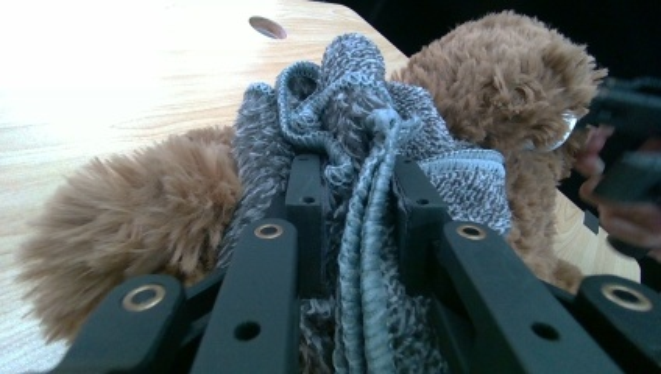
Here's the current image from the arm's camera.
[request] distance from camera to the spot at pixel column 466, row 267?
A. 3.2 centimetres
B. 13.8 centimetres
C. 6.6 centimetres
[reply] C
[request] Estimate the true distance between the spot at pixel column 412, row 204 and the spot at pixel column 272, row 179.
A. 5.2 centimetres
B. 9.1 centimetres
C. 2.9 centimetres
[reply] A
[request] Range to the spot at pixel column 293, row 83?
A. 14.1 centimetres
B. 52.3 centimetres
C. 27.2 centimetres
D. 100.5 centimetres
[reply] A
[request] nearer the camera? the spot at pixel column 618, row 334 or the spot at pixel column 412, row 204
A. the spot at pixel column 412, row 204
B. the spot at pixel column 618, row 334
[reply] B
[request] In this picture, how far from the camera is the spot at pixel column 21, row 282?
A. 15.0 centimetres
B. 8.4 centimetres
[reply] A
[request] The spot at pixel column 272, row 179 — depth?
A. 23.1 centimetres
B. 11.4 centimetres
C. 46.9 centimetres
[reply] B
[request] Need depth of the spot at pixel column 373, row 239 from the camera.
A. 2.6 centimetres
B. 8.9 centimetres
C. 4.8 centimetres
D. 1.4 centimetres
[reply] B
